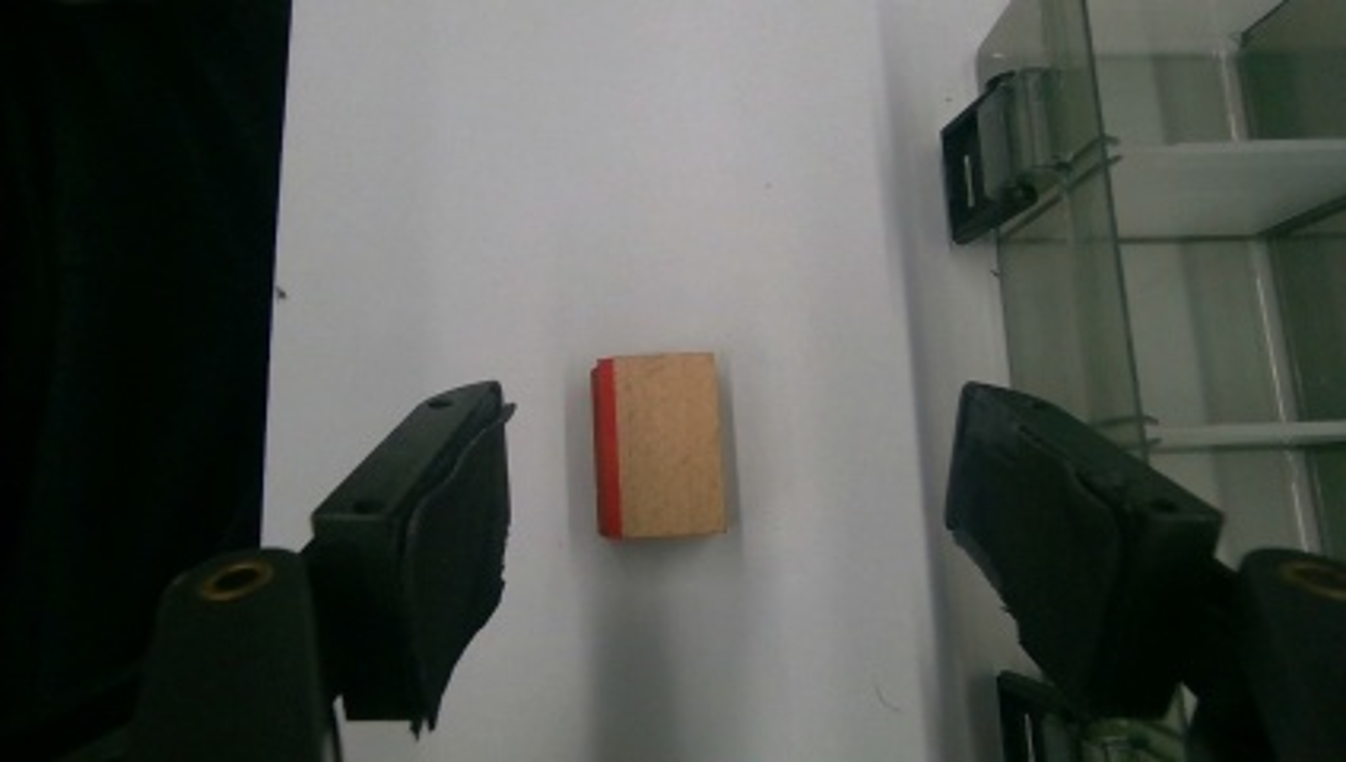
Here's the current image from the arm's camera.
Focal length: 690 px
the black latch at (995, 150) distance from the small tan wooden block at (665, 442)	87 millimeters
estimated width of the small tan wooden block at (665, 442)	25 millimeters
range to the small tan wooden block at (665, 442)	135 millimeters
